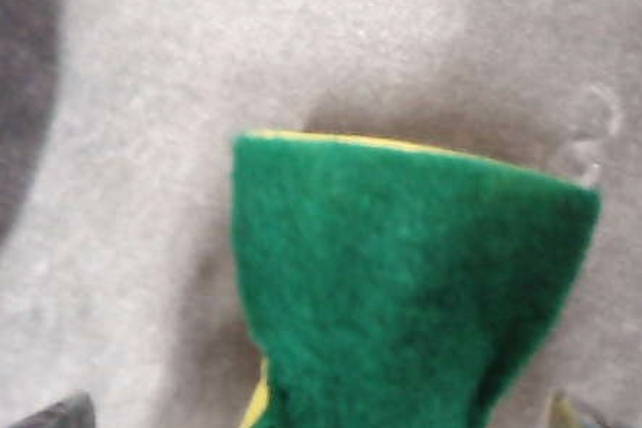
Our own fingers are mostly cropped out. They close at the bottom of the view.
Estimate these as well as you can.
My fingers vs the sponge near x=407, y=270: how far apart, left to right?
right 1.5 cm
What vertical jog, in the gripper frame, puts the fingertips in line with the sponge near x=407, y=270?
up 3.2 cm
